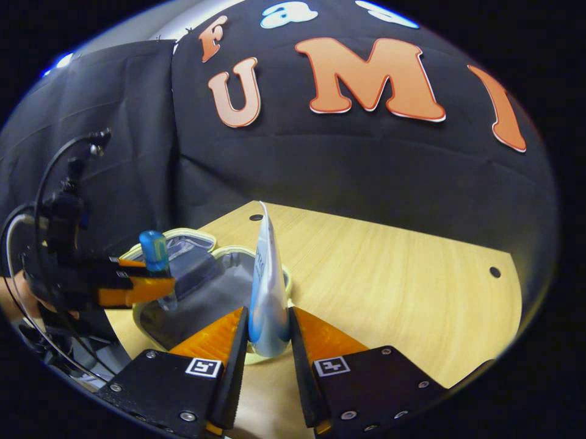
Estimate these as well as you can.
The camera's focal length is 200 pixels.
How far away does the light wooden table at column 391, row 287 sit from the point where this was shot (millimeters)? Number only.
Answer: 363
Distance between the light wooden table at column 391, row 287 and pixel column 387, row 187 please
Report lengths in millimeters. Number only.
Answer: 298
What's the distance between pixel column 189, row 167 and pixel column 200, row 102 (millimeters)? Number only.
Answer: 381
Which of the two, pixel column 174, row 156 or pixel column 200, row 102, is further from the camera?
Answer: pixel column 174, row 156
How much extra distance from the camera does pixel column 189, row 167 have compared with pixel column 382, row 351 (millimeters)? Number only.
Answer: 779
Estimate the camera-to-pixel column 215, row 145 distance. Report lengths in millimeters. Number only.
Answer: 717
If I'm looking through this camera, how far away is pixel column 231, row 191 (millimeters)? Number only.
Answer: 826
